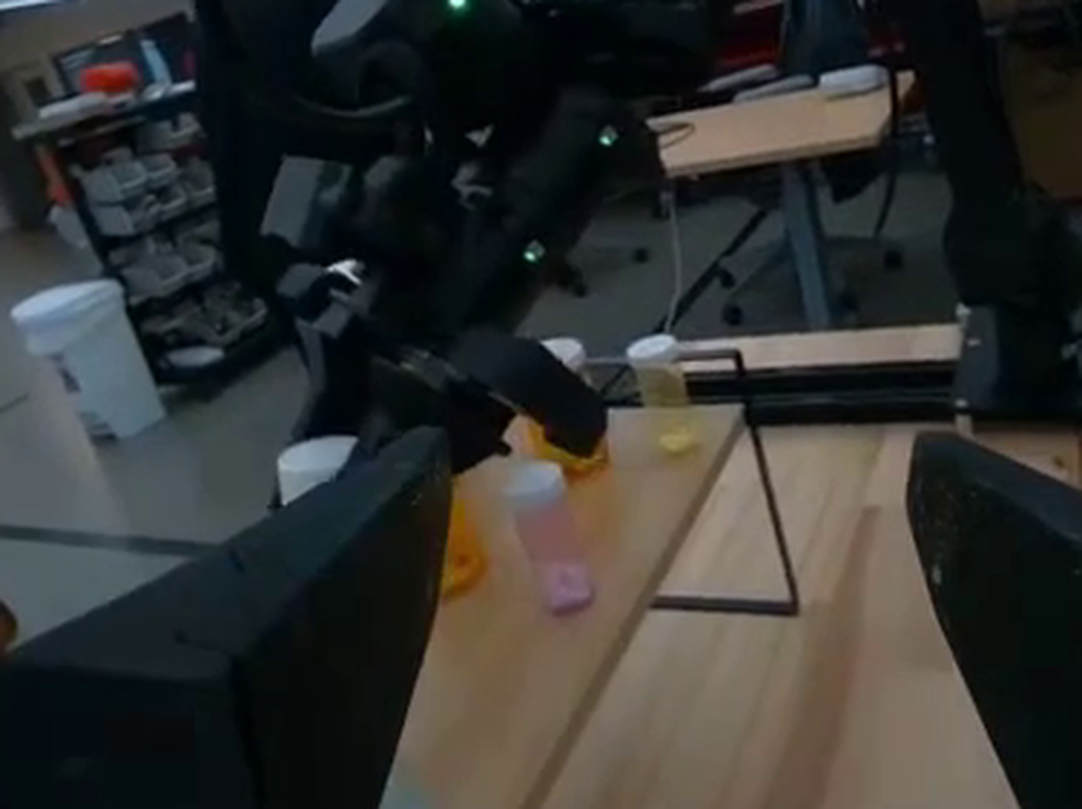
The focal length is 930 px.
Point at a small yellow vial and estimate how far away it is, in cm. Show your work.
Pixel: (655, 351)
Endpoints: (648, 336), (686, 451)
Size in pixels = √((686 - 648)² + (451 - 336)²) = 121 px
Real size ≈ 6.7 cm
Depth = focal length · real size / size in pixels = 930 · 6.7 / 121 = 51.5 cm
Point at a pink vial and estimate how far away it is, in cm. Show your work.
Pixel: (535, 491)
Endpoints: (528, 462), (569, 612)
Size in pixels = √((569 - 528)² + (612 - 462)²) = 156 px
Real size ≈ 6.7 cm
Depth = focal length · real size / size in pixels = 930 · 6.7 / 156 = 39.9 cm
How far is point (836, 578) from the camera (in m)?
0.606
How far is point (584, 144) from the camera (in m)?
0.373
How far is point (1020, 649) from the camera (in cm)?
8.5
